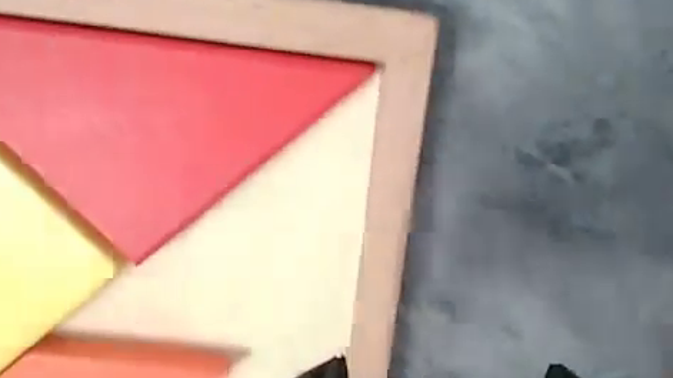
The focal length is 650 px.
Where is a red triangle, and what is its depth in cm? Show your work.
Position in the image: (137, 124)
Edge pixels: (123, 254), (151, 36)
Size in the image = √((151 − 123)² + (254 − 36)²) = 220 px
Actual size ≈ 4.9 cm
Distance = focal length × actual size / size in the image = 650 × 4.9 / 220 = 14.5 cm
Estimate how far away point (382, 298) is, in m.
0.16
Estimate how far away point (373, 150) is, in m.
0.14
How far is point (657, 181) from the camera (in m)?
0.15
